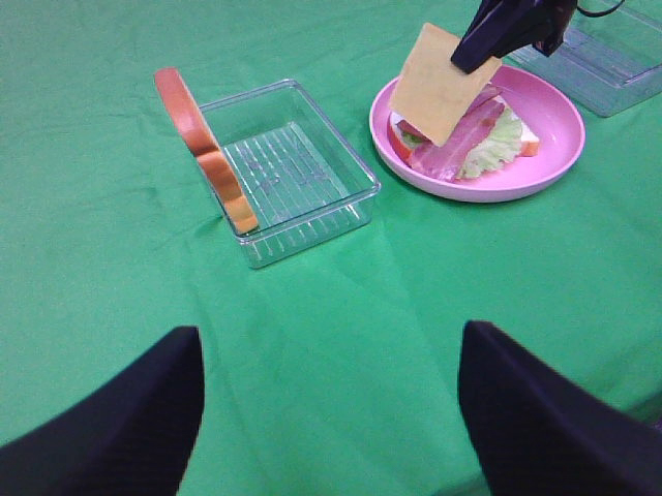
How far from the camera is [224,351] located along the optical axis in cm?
39.4

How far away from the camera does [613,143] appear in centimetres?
53.1

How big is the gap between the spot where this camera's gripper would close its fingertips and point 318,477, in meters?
0.25

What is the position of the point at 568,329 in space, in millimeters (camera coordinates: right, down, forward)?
(184, 80, 396)

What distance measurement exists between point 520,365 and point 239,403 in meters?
0.31

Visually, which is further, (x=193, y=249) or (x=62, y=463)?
(x=193, y=249)

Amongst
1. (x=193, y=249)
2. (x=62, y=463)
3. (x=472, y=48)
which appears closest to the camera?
(x=62, y=463)

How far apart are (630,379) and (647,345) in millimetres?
34

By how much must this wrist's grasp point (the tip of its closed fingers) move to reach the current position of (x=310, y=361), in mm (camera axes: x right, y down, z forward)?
(-14, 71, 265)

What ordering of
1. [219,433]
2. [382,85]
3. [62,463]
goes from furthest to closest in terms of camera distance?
[382,85]
[219,433]
[62,463]

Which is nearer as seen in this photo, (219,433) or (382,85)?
(219,433)

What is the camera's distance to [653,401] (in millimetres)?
370

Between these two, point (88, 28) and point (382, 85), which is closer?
point (382, 85)

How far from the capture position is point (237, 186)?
0.43 m

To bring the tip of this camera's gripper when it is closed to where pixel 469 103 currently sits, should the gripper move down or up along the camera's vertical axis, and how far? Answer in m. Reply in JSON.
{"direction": "up", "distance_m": 0.135}

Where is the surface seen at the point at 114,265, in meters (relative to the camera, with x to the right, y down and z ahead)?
(-0.190, 0.035, 0.455)

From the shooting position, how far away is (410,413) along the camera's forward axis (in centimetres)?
35.8

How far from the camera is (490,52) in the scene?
0.41 m

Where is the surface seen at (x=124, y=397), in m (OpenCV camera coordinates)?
(-0.034, 0.028, 0.085)

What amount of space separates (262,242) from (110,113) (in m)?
0.30

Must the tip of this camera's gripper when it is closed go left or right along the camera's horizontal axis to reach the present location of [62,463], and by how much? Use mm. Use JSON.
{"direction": "left", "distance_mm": 34}

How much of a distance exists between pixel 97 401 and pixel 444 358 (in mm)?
332

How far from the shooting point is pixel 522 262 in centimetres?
43.8

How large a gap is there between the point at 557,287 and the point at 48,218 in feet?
1.53

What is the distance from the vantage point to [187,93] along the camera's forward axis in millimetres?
395

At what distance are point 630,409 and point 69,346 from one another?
418mm

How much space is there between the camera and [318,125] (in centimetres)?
51.7
